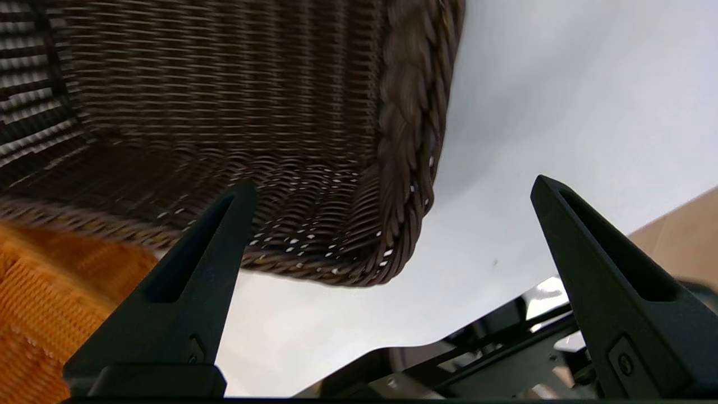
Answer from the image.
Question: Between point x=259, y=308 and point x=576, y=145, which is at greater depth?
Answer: point x=259, y=308

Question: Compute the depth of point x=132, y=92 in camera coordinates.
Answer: 0.254 m

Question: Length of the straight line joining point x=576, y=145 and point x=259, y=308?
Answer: 0.318 m

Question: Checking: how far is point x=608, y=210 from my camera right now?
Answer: 0.281 m

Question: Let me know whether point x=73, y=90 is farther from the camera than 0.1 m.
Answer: yes

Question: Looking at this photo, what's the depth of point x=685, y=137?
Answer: 0.253 m

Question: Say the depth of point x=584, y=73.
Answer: 0.250 m

